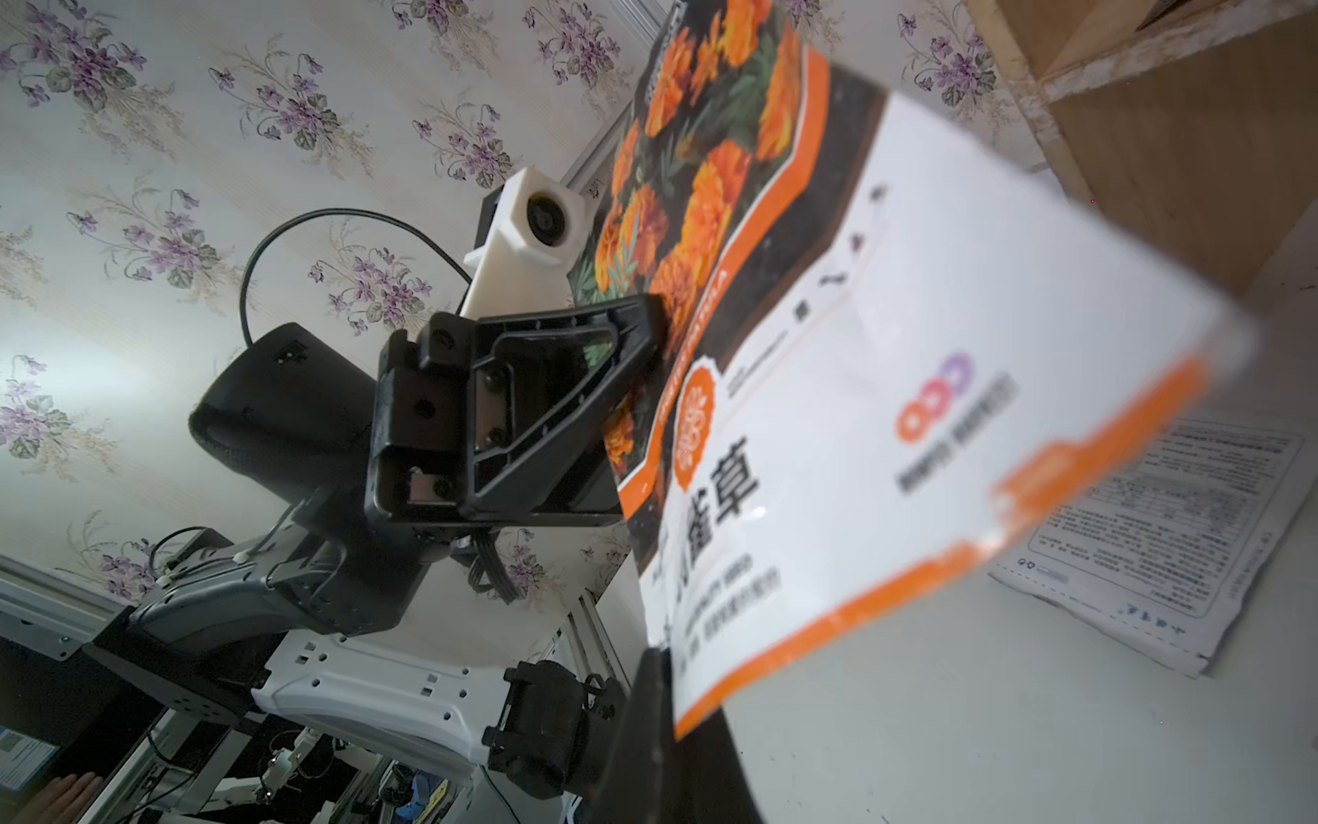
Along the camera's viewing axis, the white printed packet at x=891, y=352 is 5.0 cm out.
